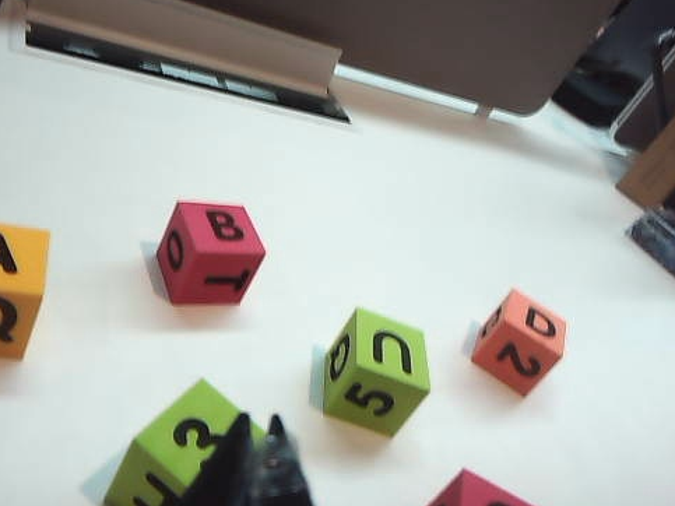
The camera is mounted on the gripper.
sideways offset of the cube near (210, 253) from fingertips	0.063 m left.
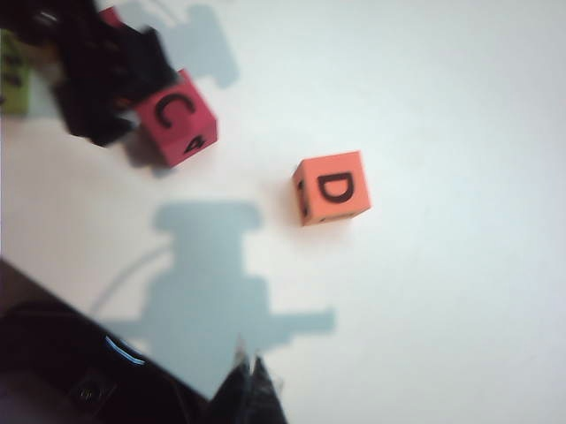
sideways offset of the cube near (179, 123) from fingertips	0.083 m left.
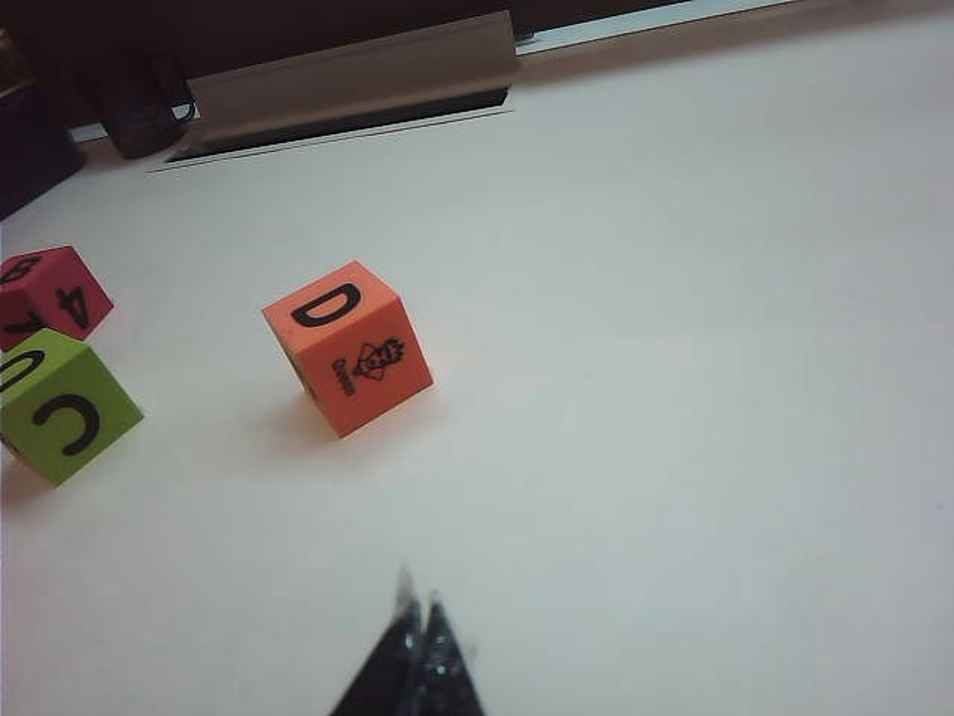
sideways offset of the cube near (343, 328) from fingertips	0.055 m left.
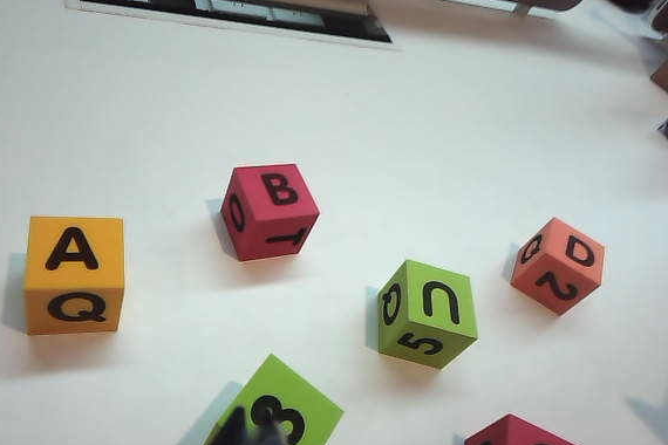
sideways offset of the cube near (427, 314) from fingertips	0.090 m right.
